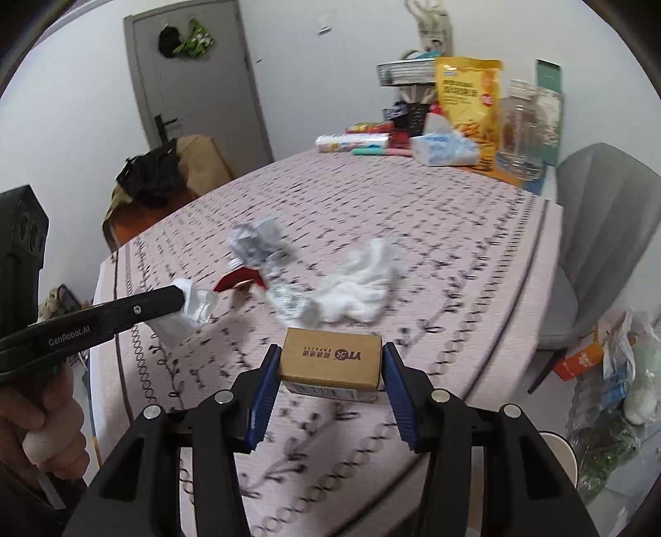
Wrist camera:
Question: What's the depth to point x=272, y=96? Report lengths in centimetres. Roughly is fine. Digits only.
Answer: 141

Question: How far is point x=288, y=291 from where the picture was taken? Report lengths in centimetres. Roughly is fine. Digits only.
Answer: 19

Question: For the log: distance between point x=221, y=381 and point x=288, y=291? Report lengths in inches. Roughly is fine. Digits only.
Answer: 4

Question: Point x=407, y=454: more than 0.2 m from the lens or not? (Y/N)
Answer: N.

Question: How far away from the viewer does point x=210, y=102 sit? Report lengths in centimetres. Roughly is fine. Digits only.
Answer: 130

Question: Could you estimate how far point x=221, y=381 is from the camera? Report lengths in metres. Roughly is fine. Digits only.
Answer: 0.18

